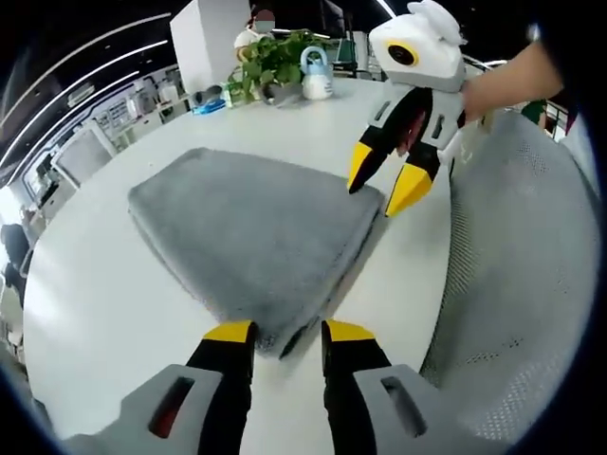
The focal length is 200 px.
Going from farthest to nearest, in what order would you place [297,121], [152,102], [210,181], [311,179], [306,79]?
[152,102]
[306,79]
[297,121]
[210,181]
[311,179]

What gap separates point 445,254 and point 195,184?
12.40 inches

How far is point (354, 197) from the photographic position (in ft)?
0.666

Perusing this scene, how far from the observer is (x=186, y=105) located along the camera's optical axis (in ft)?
9.220

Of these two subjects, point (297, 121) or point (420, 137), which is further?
point (297, 121)

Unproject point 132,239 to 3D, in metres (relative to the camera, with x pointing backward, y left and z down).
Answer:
(-0.215, 0.232, 0.013)

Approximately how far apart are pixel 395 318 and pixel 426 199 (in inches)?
6.25

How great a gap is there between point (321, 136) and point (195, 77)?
3.554m

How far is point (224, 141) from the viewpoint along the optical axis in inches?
15.43

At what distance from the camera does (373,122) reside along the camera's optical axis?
0.166 m

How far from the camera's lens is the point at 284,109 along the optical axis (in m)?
0.534

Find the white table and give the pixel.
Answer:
(85, 313)

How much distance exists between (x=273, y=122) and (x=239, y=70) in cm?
39.2

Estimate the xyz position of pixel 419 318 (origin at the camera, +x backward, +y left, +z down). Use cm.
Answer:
(-12.2, -9.5, 6.7)

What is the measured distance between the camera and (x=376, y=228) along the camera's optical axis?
0.613ft

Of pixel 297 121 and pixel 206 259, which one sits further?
pixel 297 121

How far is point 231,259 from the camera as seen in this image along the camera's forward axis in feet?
0.542

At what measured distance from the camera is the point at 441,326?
116mm
